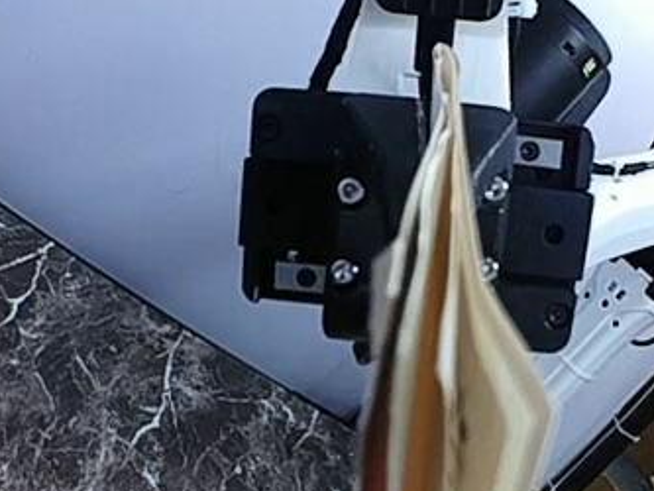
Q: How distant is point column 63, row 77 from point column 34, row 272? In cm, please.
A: 22.9 cm
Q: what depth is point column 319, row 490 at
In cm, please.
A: 61.2 cm
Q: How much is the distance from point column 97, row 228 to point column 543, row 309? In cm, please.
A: 66.5 cm
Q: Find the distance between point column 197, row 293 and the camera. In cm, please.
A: 77.6 cm
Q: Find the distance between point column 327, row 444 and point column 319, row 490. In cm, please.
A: 7.7 cm
